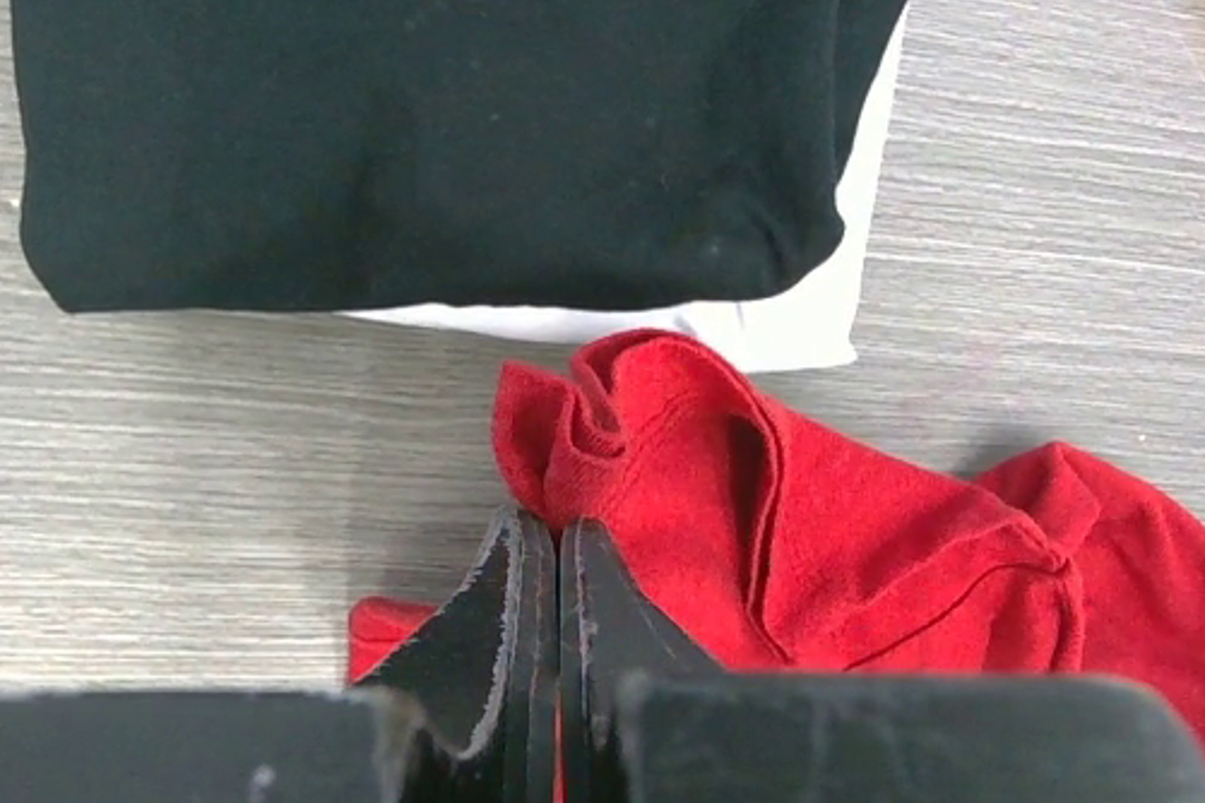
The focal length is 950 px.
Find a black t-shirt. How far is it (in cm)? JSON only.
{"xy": [335, 70], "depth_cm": 23.2}
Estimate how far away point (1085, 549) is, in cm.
33.5
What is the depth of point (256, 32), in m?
0.23
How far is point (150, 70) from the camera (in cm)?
23.3
